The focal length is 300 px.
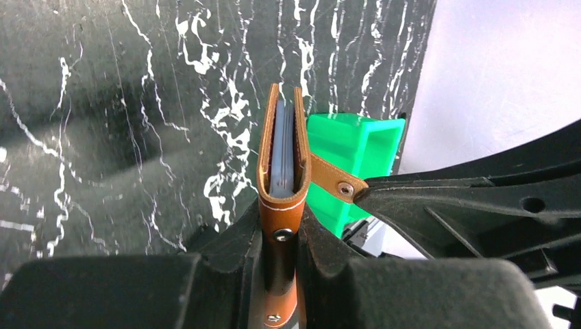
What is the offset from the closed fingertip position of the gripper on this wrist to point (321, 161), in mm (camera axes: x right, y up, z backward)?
(23, 21, -22)

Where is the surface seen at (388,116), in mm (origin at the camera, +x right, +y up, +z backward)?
(196, 95, -559)

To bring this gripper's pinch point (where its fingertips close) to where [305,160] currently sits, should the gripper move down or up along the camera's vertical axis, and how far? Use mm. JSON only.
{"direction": "up", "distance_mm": 20}

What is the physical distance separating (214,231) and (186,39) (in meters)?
0.172

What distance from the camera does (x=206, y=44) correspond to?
8.84 inches

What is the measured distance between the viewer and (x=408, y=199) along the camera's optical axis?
153 millimetres

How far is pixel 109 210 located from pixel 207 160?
0.086 m

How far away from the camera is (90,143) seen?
7.32 inches

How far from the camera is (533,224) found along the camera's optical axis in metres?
0.150

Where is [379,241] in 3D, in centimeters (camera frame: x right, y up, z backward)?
(25.6, -20.0, -79.7)

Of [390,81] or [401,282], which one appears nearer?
[401,282]

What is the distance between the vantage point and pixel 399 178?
0.534ft

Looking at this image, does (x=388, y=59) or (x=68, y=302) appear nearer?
(x=68, y=302)

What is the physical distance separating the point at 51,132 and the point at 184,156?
9.1 centimetres

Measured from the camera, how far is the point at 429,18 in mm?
553

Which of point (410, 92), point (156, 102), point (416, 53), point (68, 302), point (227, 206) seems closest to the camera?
point (68, 302)

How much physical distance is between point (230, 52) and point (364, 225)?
51.2 centimetres

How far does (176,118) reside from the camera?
8.90 inches

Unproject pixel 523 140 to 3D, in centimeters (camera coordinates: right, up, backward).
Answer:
(45.9, 5.1, -56.2)

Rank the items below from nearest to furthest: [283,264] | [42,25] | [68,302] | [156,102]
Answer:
[68,302], [283,264], [42,25], [156,102]

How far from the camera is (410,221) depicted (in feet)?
0.542

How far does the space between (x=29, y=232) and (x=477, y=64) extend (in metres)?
0.700

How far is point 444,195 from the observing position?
0.150m

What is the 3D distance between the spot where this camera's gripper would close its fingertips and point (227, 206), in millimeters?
164

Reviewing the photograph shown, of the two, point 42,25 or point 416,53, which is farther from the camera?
point 416,53

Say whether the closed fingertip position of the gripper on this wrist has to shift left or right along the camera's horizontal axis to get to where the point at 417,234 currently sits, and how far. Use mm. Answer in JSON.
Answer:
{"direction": "right", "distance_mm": 79}
